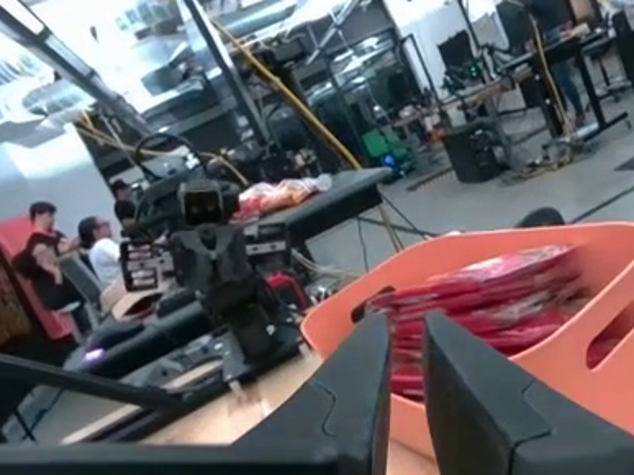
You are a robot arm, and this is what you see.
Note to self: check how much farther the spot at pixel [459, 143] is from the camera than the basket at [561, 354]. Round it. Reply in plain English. The spot at pixel [459, 143] is farther by 14 feet.
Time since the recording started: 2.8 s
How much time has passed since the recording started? 2.8 s have passed since the recording started.
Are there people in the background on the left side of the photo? Yes, a few people can be seen in the background on the left.
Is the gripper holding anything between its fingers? No, the gripper doesn't appear to be holding anything between its dark fingers.
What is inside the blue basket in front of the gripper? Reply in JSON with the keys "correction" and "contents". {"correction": "The basket is orange, not blue.", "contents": "shiny red packets"}
